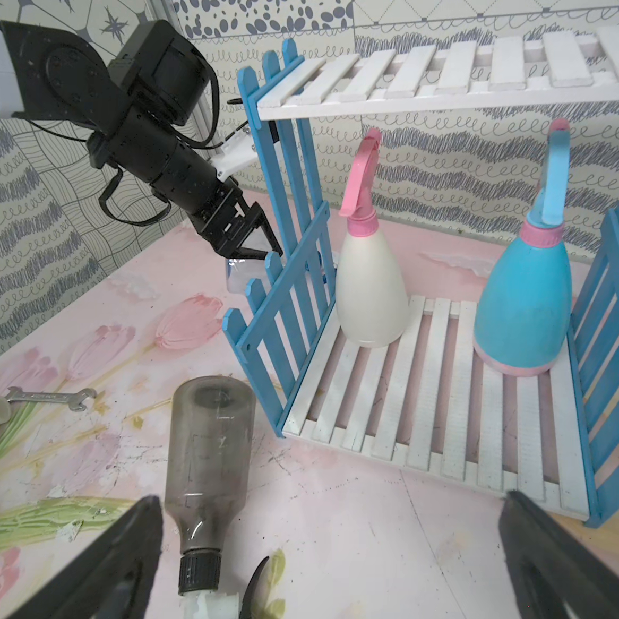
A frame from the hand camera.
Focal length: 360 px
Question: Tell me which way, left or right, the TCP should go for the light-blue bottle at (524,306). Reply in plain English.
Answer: Right!

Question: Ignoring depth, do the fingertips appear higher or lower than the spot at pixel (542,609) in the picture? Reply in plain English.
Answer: The fingertips are higher in the picture.

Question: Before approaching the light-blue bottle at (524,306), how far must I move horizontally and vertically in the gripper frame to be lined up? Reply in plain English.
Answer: It's 17.3cm to the right and 5.0cm down in the gripper's frame.

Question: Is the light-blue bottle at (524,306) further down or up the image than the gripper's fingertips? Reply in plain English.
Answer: In the image, the light-blue bottle at (524,306) appears further up.

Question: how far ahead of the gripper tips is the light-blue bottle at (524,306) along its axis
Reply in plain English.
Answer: 22.3cm or so.

